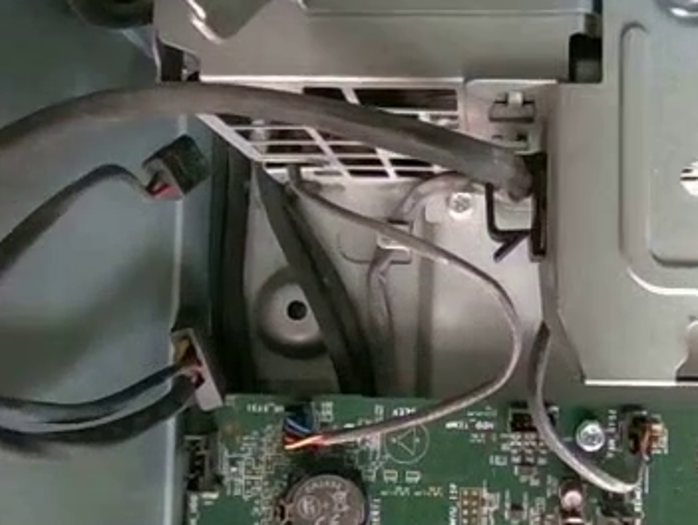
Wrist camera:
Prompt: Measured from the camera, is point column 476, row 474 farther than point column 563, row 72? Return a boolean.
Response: True

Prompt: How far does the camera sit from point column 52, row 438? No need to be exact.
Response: Approximately 0.14 m.

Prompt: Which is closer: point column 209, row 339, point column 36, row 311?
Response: Going with point column 36, row 311.

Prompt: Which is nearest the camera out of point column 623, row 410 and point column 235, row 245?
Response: I'd say point column 623, row 410.

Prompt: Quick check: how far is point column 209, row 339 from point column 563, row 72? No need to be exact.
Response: ~0.12 m

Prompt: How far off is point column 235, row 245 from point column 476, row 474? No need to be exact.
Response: Somewhere around 0.10 m.

